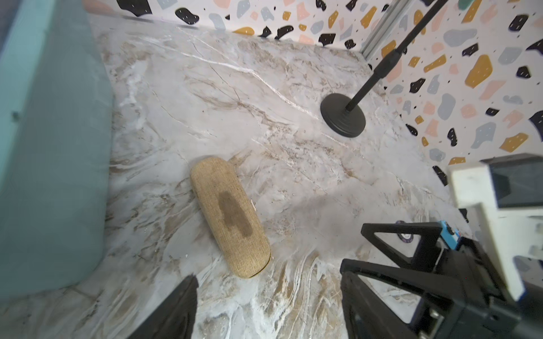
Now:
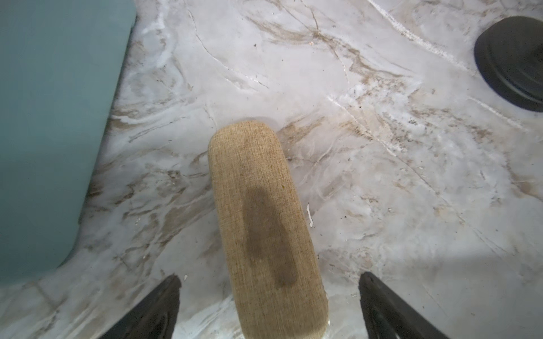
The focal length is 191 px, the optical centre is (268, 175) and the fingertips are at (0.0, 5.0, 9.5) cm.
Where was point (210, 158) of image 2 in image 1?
[192, 181]
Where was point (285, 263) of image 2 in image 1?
[245, 225]
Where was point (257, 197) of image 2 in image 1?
[225, 196]
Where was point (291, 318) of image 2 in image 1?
[253, 250]
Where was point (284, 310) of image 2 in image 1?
[249, 247]
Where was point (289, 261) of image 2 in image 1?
[247, 224]
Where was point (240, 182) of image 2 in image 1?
[214, 190]
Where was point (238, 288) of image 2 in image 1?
[223, 243]
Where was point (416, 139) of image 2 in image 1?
[300, 157]
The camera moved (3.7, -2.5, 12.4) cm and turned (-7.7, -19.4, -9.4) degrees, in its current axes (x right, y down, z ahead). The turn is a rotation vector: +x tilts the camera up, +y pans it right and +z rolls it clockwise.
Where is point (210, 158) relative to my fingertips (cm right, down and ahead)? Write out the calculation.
In image 1: (192, 181)
Lens distortion: small
Corrected for the turn = (192, 181) rotated by (7.7, 19.4, 9.4) degrees = (262, 149)
Shift in x = 262 - 210 = 52 px
Pixels from centre = 262 - 268 = -6 px
Depth = (focal length * move right - pixels from centre * move ahead) / shift = (191 * 3.7 - (-6) * 12.4) / 52 = (706.7 - (-74.4)) / 52 = 781.1 / 52 = 15.0 cm
Right of the camera = (x - centre x) * depth / focal length = (210 - 268) * 15.0 / 191 = -4.6 cm
Down from the camera = (y - centre y) * depth / focal length = (158 - 175) * 15.0 / 191 = -1.3 cm
Offset = (right, down, depth) - fingertips = (-4.6, -1.3, 15.0) - (0.0, 5.0, 9.5) = (-4.6, -6.3, 5.5) cm
Would closing now pinch that exact spot? no
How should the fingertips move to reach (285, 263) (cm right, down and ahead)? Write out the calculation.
In image 1: (245, 225)
Lens distortion: small
Corrected for the turn = (245, 225) rotated by (7.7, 19.4, 9.4) degrees = (304, 200)
Shift in y = 200 - 263 = -63 px
Pixels from centre = 200 - 175 = 25 px
Depth = (focal length * move down - pixels from centre * move ahead) / shift = (191 * (-2.5) - 25 * 12.4) / (-63) = (-477.5 - 310) / (-63) = -787.5 / (-63) = 12.5 cm
Right of the camera ≈ 1.1 cm
Down from the camera ≈ 5.4 cm
Offset = (right, down, depth) - fingertips = (1.1, 5.4, 12.5) - (0.0, 5.0, 9.5) = (1.1, 0.4, 3.0) cm
Would closing now pinch that exact spot? no
